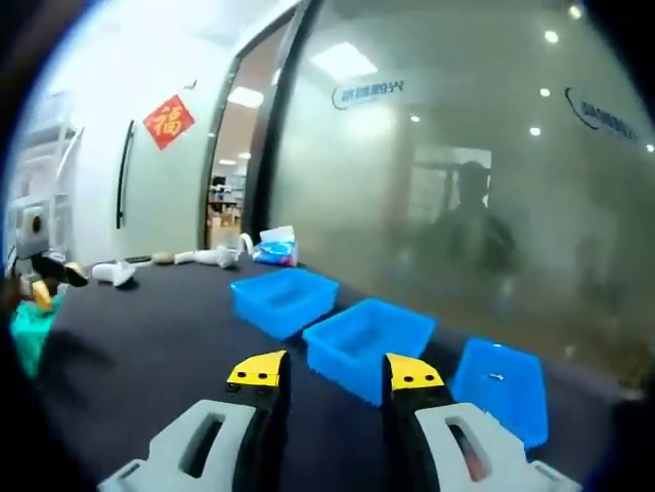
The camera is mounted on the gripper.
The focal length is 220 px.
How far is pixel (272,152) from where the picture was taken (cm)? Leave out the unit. 76.0
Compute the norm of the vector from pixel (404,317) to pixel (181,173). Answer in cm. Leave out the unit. 168.3
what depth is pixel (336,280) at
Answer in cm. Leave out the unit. 58.3
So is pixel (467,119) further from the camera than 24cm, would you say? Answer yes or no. yes
